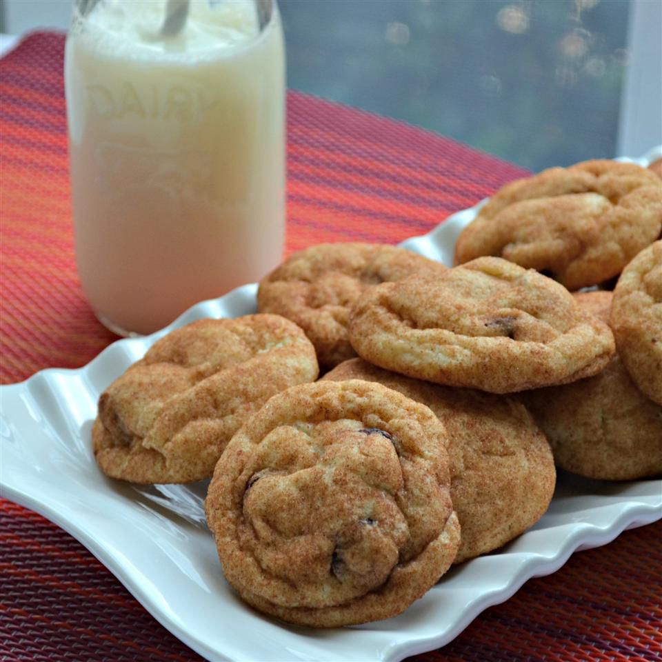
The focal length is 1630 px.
true length of the snickerdoodle cookie near [481, 329]: 74 mm
